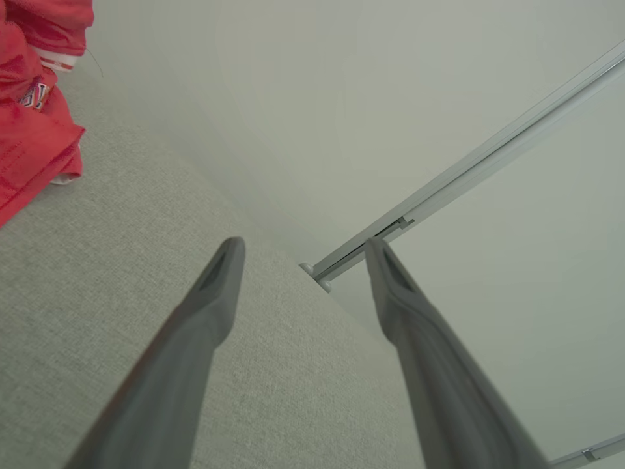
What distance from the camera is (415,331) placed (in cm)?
7.3

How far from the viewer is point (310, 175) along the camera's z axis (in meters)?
0.682

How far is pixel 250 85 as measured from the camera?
1.992 ft

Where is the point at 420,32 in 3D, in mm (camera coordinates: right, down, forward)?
(192, -360, 549)

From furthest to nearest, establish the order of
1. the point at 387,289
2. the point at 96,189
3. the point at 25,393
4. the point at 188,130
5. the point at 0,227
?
1. the point at 188,130
2. the point at 96,189
3. the point at 0,227
4. the point at 25,393
5. the point at 387,289

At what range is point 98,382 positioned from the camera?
6.95 inches

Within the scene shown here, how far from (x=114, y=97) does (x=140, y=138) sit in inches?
2.84

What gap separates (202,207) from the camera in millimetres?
361

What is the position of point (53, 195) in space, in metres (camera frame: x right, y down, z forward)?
(-0.183, -0.027, 0.220)

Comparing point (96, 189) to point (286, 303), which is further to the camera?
point (286, 303)

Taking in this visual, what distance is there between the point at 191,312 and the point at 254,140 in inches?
24.59

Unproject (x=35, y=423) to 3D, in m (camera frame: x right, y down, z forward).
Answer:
(-0.131, 0.090, 0.147)

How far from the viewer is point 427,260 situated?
0.758 meters

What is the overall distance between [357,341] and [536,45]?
23.86 inches

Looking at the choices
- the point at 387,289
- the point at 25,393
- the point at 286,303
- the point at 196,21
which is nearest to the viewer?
the point at 387,289

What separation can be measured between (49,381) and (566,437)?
4.679ft

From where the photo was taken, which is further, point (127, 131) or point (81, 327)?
point (127, 131)

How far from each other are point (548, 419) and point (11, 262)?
53.01 inches

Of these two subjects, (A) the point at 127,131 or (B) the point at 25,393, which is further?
(A) the point at 127,131

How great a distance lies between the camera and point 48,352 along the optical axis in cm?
16.7

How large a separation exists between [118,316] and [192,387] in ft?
0.566

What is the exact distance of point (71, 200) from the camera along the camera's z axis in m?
0.229

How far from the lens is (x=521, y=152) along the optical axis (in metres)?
0.628
